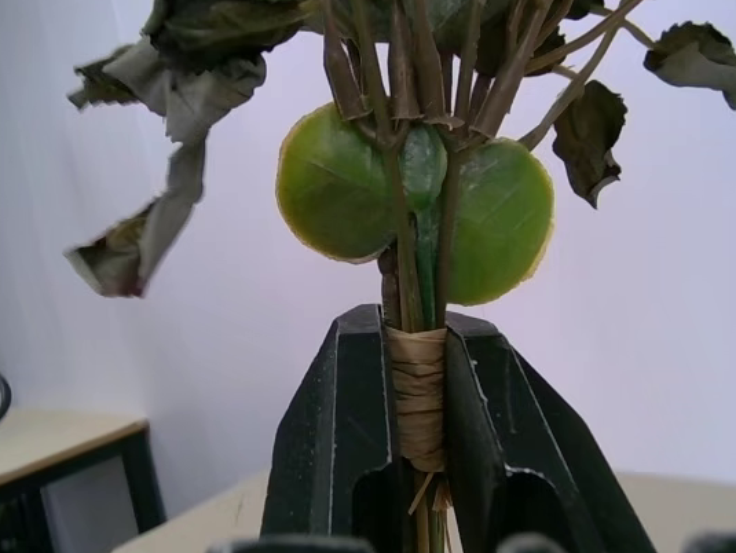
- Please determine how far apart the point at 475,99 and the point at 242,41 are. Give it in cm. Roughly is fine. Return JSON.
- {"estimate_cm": 4}
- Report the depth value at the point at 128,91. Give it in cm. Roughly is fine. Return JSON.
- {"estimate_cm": 11}
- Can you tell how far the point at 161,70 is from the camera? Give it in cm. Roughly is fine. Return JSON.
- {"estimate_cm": 10}
